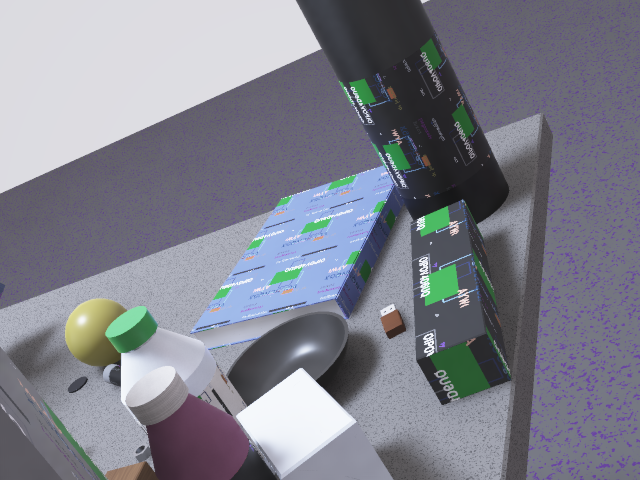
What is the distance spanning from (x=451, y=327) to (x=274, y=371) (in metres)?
0.186

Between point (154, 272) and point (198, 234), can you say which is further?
point (198, 234)

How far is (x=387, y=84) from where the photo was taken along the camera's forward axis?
2.263ft

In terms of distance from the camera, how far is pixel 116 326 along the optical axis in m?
0.553

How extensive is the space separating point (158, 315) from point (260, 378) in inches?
10.46

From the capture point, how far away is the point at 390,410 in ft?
1.918

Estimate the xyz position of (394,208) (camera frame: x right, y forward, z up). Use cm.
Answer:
(7.0, 83.2, 3.0)

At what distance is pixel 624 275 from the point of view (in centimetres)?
192.5

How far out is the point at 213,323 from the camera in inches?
30.77

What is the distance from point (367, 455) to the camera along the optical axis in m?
0.470

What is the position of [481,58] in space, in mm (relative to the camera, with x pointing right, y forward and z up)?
(668, 3642, 750)

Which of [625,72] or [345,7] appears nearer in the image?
[345,7]

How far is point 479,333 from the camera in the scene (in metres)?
0.536

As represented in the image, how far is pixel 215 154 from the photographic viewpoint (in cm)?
444.6

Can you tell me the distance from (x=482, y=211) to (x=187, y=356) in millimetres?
304

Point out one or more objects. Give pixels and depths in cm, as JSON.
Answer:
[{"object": "ball", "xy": [92, 332], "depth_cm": 83.3}, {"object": "box", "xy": [455, 306], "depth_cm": 57.4}]

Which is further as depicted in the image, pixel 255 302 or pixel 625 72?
pixel 625 72

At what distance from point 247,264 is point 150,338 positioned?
312 mm
